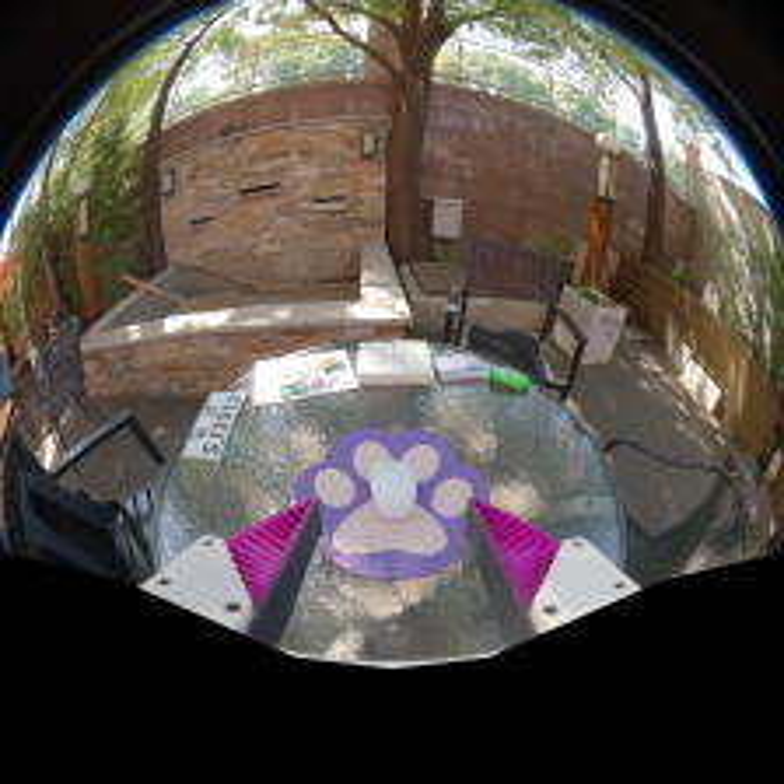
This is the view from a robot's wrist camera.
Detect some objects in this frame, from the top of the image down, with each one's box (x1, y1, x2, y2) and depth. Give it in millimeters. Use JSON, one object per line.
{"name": "wooden lamp post", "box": [581, 133, 620, 287], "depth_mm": 1883}
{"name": "white electrical box", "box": [430, 196, 462, 238], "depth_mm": 2875}
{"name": "black metal chair", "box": [441, 242, 588, 399], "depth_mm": 1373}
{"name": "white planter box", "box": [553, 287, 626, 364], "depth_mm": 1868}
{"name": "white book", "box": [357, 340, 434, 385], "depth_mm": 629}
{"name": "white book", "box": [434, 354, 490, 385], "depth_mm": 647}
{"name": "green packet", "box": [490, 368, 528, 392], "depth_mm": 621}
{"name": "white printed paper", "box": [182, 392, 245, 462], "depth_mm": 470}
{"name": "purple paw mouse pad", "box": [294, 427, 490, 581], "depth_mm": 366}
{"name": "white computer mouse", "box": [368, 458, 416, 518], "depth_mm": 381}

